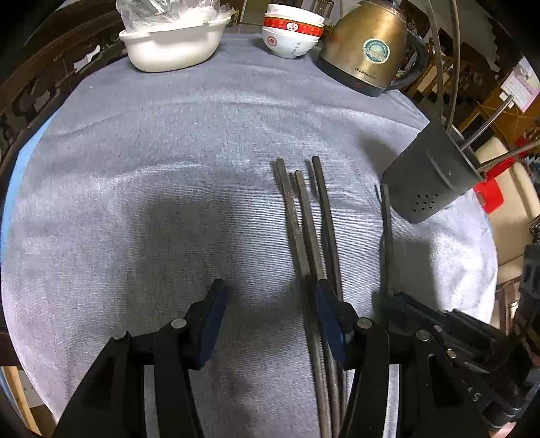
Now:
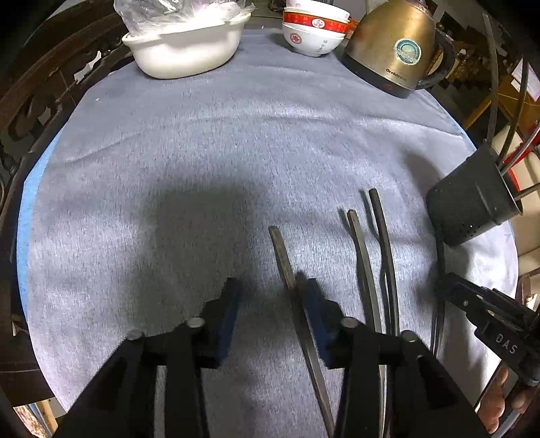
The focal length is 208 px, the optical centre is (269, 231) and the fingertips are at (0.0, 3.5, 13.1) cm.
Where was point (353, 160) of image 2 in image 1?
[302, 137]
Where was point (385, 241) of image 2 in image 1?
[325, 202]
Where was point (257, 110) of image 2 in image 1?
[221, 97]
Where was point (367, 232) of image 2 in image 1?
[310, 196]
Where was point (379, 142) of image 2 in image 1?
[335, 126]
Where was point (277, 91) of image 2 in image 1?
[245, 83]
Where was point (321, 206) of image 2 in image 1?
[264, 170]
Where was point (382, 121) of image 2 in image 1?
[342, 110]
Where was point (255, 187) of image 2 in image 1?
[206, 153]
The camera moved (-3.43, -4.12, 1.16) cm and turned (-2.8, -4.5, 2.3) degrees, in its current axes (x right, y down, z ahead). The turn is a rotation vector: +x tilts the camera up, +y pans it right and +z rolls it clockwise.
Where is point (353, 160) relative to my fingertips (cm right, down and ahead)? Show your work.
Same point in image 1: (302, 137)
Lens distortion: large, but it has little effect on this depth
With the camera's turn undone = (302, 137) rotated by (2.8, 4.5, -2.3) degrees = (316, 121)
Shift in y = 121 - 160 = -39 px
Pixels from centre = 121 - 231 = -110 px
Depth = (focal length * move down - pixels from centre * move ahead) / shift = (208 * (-4.12) - (-110) * 1.16) / (-39) = (-856.96 - (-127.6)) / (-39) = -729.36 / (-39) = 18.7 cm
Right of the camera ~ 8.4 cm
Down from the camera ~ -7.1 cm
From the fingertips = (right, down, depth) - fingertips = (8.4, -7.1, 18.7) - (0.0, 3.5, 13.1) = (8.4, -10.6, 5.6) cm
Would closing now pinch that exact spot? no
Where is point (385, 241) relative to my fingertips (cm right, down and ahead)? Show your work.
Same point in image 1: (325, 202)
Lens distortion: large, but it has little effect on this depth
With the camera's turn undone = (325, 202) rotated by (2.8, 4.5, -2.3) degrees = (342, 188)
Shift in y = 188 - 241 = -53 px
Pixels from centre = 188 - 231 = -43 px
Depth = (focal length * move down - pixels from centre * move ahead) / shift = (208 * (-4.12) - (-43) * 1.16) / (-53) = (-856.96 - (-49.88)) / (-53) = -807.08 / (-53) = 15.2 cm
Right of the camera ~ 9.6 cm
Down from the camera ~ 0.8 cm
From the fingertips = (right, down, depth) - fingertips = (9.6, 0.8, 15.2) - (0.0, 3.5, 13.1) = (9.6, -2.7, 2.1) cm
Would closing now pinch that exact spot? no
